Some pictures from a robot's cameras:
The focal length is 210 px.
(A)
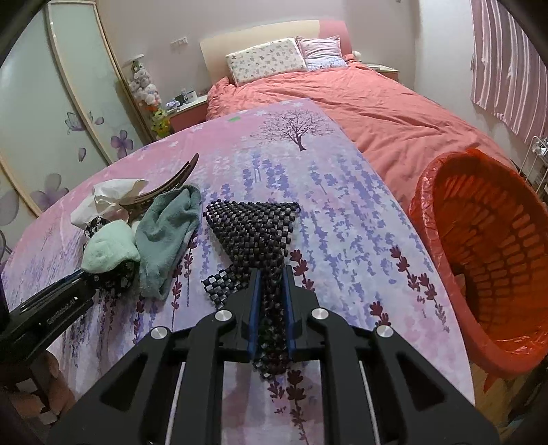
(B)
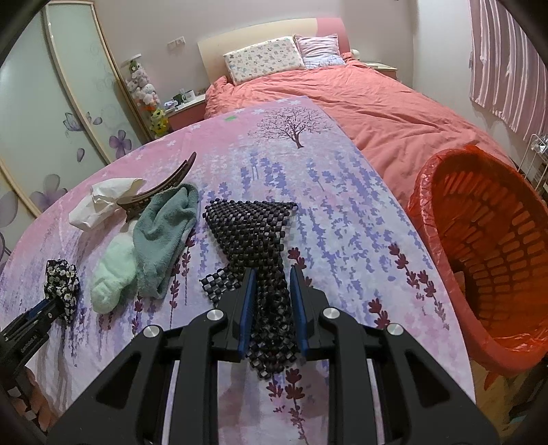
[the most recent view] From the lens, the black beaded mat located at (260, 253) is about 13.6 cm away.
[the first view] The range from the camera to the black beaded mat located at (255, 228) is 15.2 cm.
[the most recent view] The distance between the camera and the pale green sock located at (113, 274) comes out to 13.6 cm.
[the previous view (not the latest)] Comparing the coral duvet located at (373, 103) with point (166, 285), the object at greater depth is the coral duvet located at (373, 103).
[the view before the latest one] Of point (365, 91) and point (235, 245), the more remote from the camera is point (365, 91).
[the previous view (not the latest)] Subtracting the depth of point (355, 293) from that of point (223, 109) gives 102.4 cm.
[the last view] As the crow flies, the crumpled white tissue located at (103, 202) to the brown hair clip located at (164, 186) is 9.7 cm.
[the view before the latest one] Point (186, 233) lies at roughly 16.8 cm from the camera.
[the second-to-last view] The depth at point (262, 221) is 15.5 cm.
